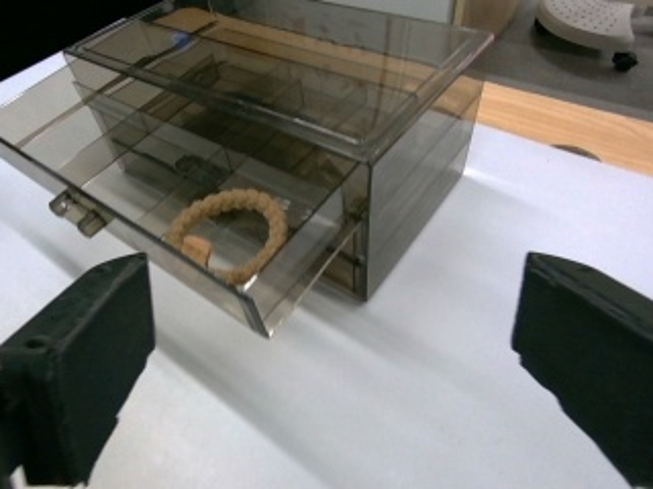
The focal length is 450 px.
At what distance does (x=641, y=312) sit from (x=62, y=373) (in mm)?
89

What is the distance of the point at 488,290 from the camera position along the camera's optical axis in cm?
26.6

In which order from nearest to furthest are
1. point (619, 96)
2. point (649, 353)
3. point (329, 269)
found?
point (649, 353)
point (329, 269)
point (619, 96)

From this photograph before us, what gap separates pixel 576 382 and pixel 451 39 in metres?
0.227

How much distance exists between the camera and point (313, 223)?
0.174m

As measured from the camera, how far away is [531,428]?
0.215m

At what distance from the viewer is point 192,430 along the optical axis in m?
0.218

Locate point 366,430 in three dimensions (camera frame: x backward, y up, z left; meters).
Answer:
(-0.217, -0.091, -0.019)

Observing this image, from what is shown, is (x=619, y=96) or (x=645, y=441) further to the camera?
(x=619, y=96)

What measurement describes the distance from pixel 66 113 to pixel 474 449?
317mm

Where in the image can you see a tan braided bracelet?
(229,233)

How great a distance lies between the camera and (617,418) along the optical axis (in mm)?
75

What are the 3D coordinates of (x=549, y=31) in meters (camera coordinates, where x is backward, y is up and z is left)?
(-1.806, 0.841, -0.877)

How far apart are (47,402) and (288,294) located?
119mm

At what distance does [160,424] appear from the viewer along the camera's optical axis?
8.69 inches

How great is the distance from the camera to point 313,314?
0.261 metres

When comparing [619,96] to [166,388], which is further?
[619,96]

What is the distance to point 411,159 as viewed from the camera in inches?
8.58
